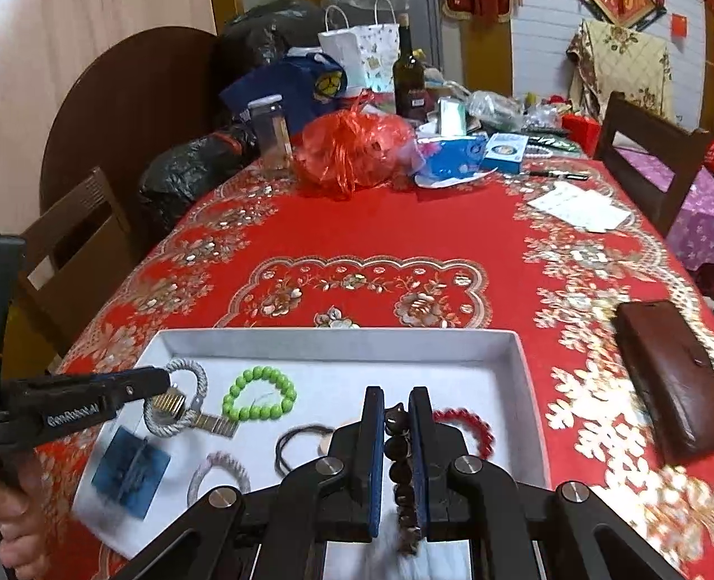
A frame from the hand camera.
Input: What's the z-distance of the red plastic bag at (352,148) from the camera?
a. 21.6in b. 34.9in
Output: a
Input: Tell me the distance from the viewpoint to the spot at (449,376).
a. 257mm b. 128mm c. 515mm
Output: a
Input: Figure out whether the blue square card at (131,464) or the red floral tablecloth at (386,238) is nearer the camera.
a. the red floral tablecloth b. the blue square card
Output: b
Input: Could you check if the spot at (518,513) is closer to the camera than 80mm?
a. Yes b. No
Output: a
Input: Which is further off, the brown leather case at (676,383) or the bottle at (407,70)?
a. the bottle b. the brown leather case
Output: a
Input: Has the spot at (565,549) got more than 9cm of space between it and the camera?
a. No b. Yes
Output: a
